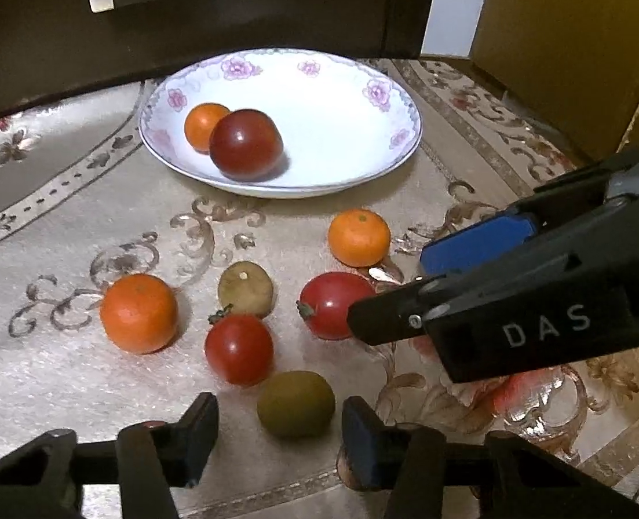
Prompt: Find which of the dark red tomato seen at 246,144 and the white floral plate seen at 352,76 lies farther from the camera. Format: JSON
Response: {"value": "white floral plate"}

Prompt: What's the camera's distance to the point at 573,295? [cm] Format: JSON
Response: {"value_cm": 7.7}

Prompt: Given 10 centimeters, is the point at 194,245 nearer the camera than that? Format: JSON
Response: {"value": false}

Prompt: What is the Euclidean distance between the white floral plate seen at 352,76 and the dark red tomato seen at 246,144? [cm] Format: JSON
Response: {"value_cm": 13.4}

